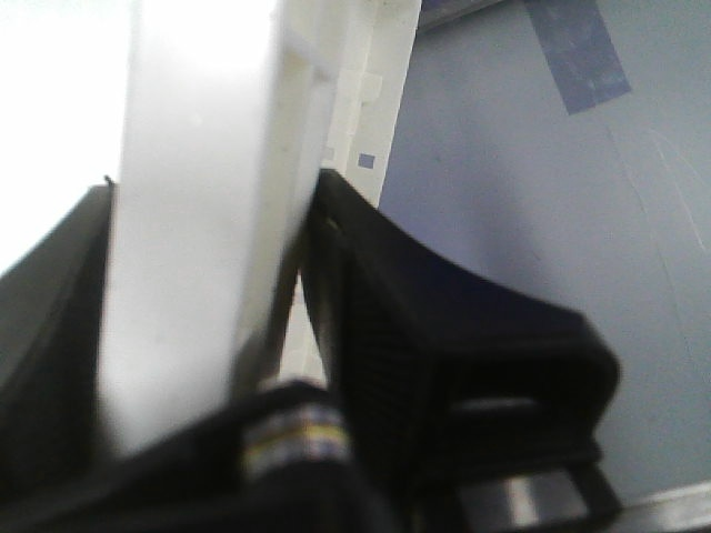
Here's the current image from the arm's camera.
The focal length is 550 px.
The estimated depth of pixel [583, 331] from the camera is 62 mm.
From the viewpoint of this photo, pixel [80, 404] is 82 mm away.
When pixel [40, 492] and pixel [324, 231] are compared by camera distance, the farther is pixel [324, 231].
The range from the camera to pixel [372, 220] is 97 mm.
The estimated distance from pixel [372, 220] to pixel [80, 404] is 54 mm.
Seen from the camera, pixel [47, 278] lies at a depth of 79 mm.
